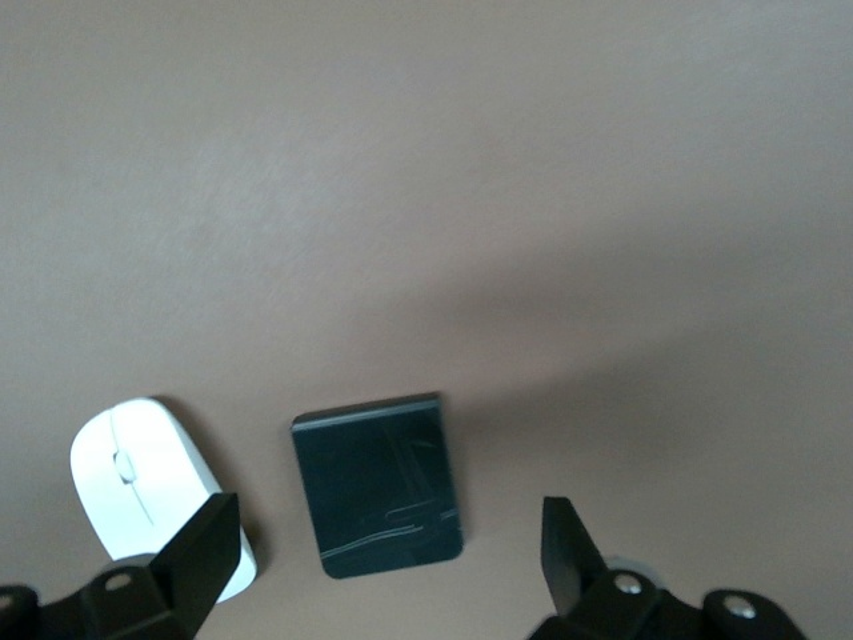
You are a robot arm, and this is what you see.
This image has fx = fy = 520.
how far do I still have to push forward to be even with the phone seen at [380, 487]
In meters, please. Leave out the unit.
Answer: 0.081
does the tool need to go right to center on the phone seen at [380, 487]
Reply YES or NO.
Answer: NO.
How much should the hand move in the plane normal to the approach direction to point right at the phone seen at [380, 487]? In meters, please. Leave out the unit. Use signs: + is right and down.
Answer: -0.012, 0.029
